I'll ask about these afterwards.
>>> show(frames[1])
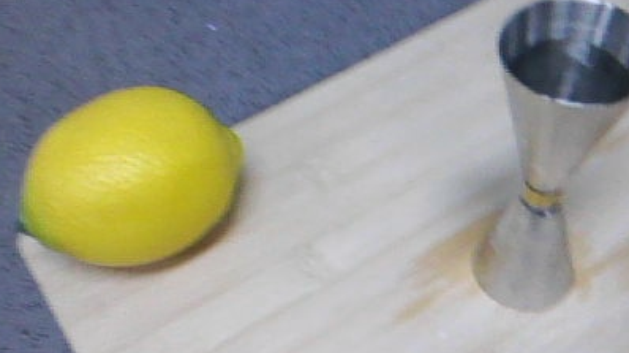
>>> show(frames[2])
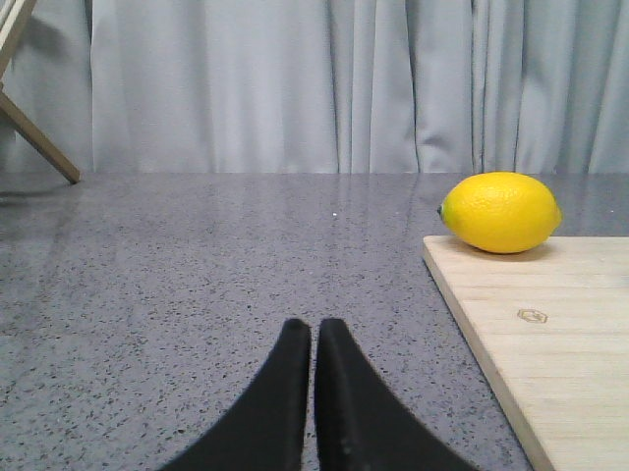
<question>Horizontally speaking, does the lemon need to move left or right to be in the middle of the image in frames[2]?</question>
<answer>left</answer>
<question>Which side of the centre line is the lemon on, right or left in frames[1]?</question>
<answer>left</answer>
